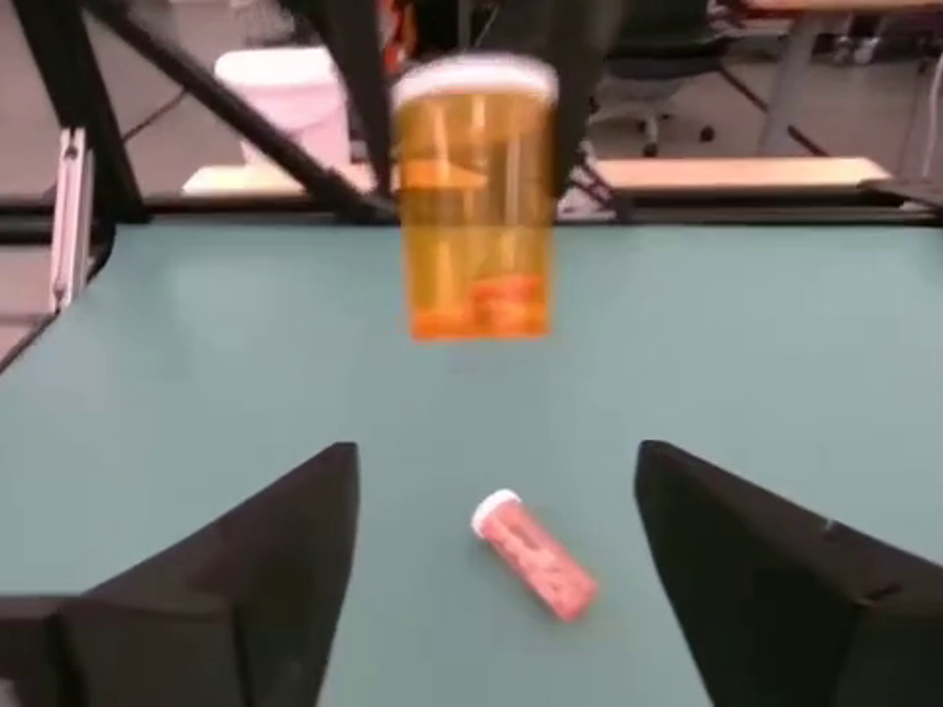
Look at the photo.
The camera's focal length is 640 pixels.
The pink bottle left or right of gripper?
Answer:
right
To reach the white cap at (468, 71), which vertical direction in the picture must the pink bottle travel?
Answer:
up
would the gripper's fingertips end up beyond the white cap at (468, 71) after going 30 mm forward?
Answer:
no
